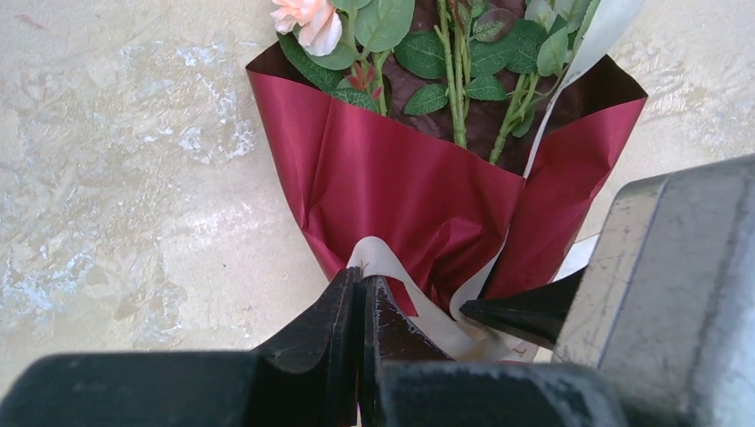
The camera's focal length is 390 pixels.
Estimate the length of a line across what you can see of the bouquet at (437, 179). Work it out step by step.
True size: about 17.3 cm
Endpoints: (280, 179), (604, 179)
Size in pixels = 604 - 280 = 324 px
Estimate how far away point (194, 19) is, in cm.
23.9
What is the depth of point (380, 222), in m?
0.229
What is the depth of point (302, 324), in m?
0.090
